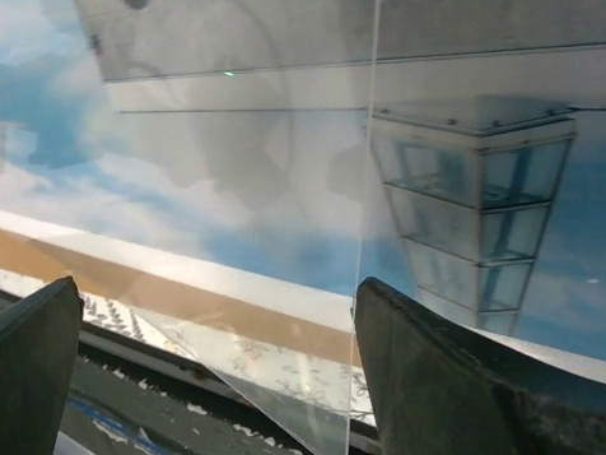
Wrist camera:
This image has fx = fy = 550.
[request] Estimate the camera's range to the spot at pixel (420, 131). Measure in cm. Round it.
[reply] I'd say 14 centimetres.
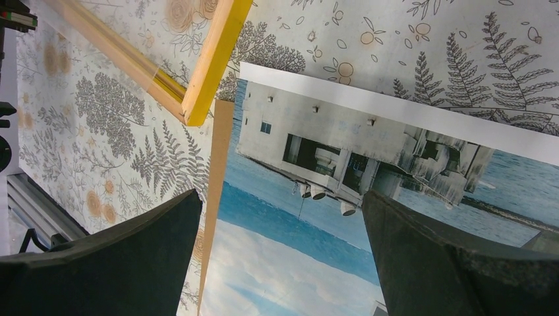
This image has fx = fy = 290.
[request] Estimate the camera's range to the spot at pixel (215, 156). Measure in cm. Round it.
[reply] I'd say 27 centimetres.
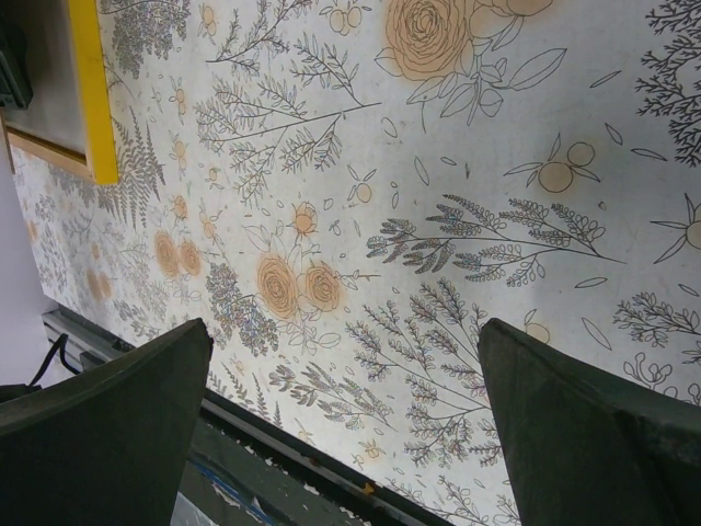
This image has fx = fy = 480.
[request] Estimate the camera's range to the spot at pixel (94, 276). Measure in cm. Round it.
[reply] I'd say 53 centimetres.
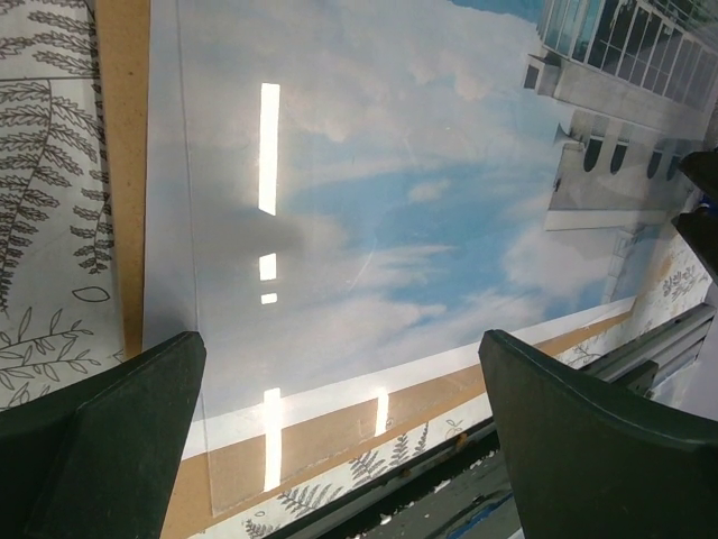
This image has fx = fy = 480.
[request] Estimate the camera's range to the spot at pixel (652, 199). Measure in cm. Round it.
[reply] I'd say 35 centimetres.
